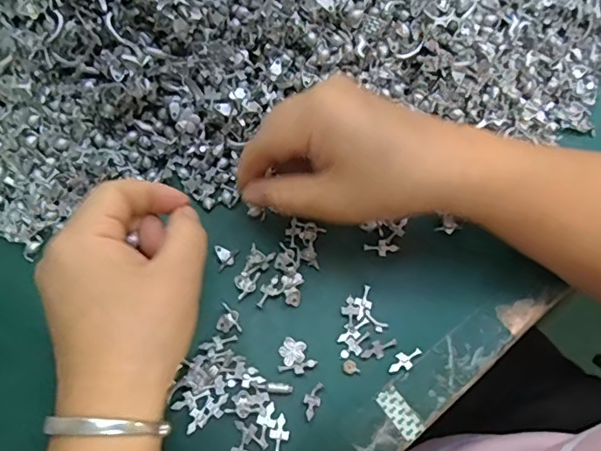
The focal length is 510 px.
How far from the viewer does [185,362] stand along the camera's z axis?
280mm

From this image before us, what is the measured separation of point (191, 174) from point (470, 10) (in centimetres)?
19.9

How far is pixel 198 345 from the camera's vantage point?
0.285 m

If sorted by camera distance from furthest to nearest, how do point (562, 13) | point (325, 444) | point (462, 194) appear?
1. point (562, 13)
2. point (325, 444)
3. point (462, 194)

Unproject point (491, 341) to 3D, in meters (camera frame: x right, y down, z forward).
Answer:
(0.111, 0.067, 0.295)

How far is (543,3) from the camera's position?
327 mm

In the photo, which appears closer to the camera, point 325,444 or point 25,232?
point 325,444

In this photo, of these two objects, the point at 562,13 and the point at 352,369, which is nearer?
the point at 352,369

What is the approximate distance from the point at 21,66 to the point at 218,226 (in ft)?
0.465

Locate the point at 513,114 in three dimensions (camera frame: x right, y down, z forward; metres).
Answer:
(0.139, -0.072, 0.332)

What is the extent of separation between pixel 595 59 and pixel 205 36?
27.0 centimetres

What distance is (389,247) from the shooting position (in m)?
0.312

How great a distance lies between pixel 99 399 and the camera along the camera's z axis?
202 millimetres

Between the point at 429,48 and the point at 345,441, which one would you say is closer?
the point at 345,441

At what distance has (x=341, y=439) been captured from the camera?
0.892ft

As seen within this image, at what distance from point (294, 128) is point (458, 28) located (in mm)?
140

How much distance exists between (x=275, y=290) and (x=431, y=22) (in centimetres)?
18.6

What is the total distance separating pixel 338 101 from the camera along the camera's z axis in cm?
24.1

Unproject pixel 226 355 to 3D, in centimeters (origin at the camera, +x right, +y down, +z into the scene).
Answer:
(-4.1, 7.2, 28.2)

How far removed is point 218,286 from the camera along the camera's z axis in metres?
0.301

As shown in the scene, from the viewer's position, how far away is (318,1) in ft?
0.988

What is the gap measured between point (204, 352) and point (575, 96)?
298 mm

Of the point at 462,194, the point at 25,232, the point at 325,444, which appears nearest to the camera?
the point at 462,194
